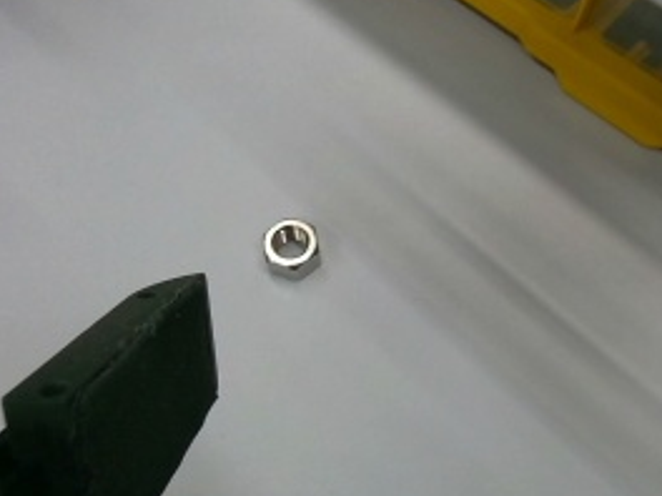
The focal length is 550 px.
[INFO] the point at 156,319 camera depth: 8 cm.
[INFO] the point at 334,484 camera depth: 18 cm.
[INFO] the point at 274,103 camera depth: 26 cm.
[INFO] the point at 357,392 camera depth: 20 cm.
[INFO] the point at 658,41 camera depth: 22 cm.
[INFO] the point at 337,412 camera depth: 19 cm.
